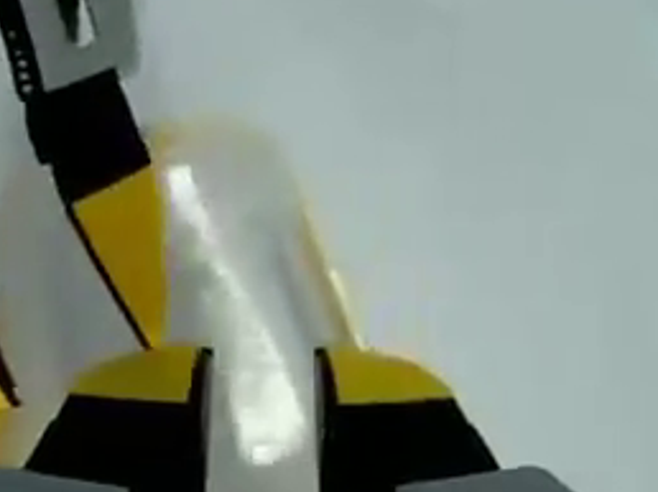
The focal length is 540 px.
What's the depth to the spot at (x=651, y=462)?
0.212 m.
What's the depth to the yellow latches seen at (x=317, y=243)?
0.249 m.
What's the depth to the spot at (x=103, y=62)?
0.098 m.
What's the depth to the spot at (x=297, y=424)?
0.214 m.
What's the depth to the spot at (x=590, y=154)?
0.282 m.
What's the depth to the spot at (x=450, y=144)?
0.278 m.
